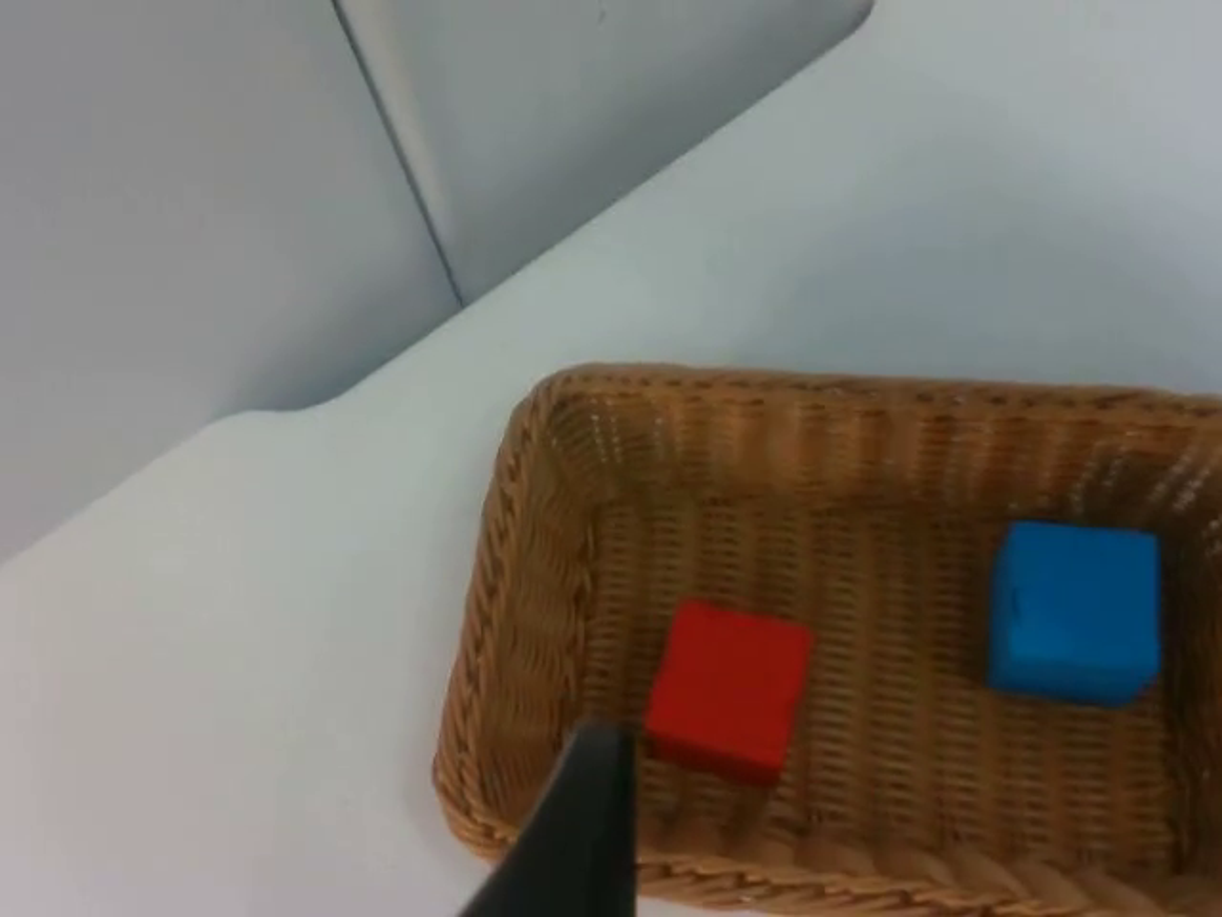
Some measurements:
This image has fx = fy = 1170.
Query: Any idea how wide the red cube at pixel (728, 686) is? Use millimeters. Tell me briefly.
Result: Looks like 49 millimeters.
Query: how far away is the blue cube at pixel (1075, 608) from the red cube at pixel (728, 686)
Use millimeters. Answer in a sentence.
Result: I'd say 122 millimeters.
